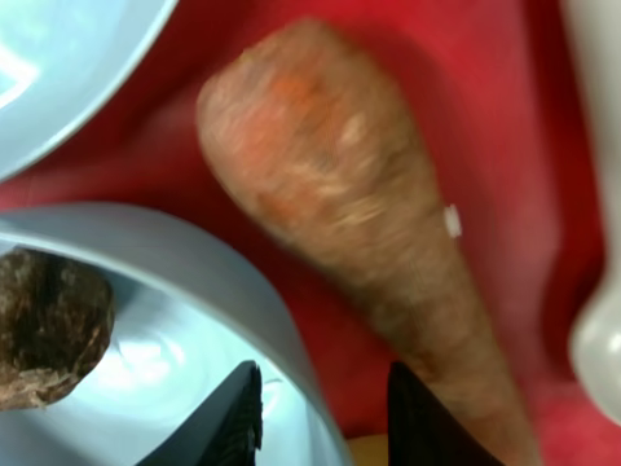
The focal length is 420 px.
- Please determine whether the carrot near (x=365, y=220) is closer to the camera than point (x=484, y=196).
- Yep
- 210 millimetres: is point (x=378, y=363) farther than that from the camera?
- Nope
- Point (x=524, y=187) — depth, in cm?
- 10.4 centimetres
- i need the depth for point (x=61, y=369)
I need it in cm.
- 8.8 centimetres
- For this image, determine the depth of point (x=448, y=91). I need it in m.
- 0.096 metres
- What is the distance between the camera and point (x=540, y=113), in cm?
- 9.7 centimetres
